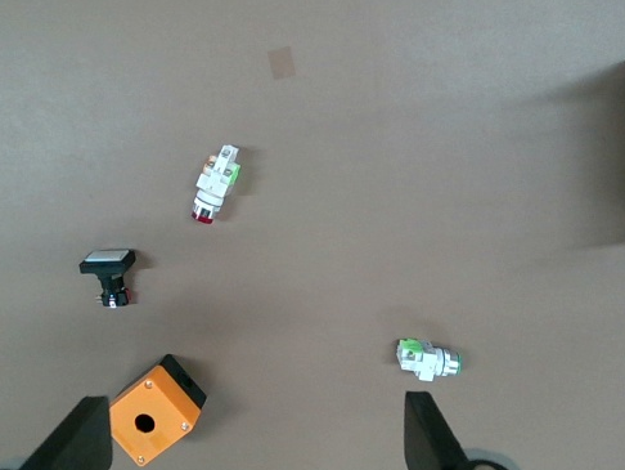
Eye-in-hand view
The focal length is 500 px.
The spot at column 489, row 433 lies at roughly 57.2 cm from the camera.
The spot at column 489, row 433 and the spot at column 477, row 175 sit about 29.0 cm from each other.
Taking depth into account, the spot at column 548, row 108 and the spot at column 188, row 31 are 37.3 cm apart.
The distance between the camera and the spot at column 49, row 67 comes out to 51.0 cm.
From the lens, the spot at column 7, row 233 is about 54.8 cm away.
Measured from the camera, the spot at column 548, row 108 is 50.2 cm away.
